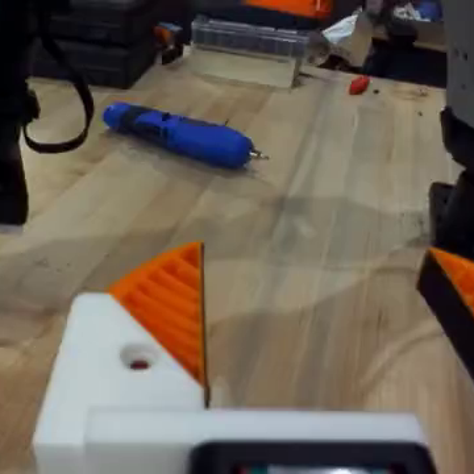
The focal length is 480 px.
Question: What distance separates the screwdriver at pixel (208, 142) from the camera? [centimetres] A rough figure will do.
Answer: 57 cm, roughly.

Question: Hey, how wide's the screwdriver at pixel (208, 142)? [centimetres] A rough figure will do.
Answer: It measures about 4 cm.

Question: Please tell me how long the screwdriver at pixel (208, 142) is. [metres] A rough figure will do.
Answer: Around 0.21 m, longest side.

